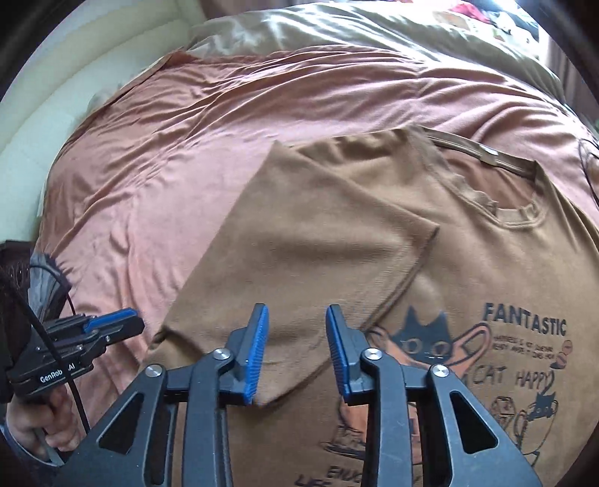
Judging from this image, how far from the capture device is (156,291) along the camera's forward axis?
18.1cm

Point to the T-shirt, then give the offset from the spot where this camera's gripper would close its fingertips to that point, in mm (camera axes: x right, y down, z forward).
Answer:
(468,270), offset (116, -24, 0)

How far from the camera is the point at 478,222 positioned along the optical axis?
0.14 meters

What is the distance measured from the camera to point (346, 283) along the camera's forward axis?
152mm

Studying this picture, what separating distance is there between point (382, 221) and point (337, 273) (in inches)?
2.03

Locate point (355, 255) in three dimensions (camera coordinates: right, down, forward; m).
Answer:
(0.040, 0.002, 0.158)

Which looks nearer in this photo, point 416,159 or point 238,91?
point 416,159

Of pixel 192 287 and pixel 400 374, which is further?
pixel 192 287

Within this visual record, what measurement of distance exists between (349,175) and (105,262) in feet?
0.96

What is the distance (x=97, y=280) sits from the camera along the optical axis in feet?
0.66

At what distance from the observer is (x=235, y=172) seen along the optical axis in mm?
247

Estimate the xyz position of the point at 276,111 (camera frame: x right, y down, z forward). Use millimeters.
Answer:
(-28, -197, 285)

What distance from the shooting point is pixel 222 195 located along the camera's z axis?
0.23 m

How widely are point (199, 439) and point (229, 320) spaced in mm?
113

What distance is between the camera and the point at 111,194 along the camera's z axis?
30.8cm

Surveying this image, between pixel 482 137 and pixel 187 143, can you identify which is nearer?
pixel 482 137

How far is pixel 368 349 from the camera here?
0.261 feet

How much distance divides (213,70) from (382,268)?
0.64 metres
